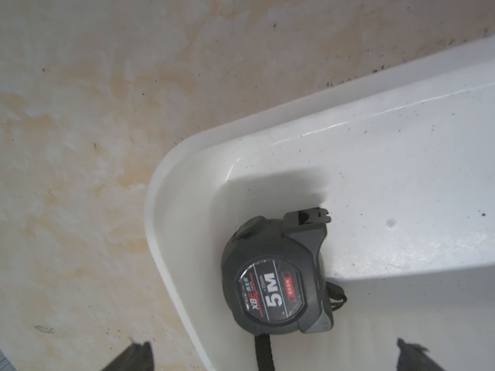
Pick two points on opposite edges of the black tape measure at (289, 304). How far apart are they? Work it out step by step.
Actual size ≈ 7.8 cm
Edge pixels: (233, 316), (344, 294)
Apparent size = √((344 − 233)² + (316 − 294)²) = 113 px
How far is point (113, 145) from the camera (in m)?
0.188
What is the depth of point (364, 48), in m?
0.130
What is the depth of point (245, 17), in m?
0.137
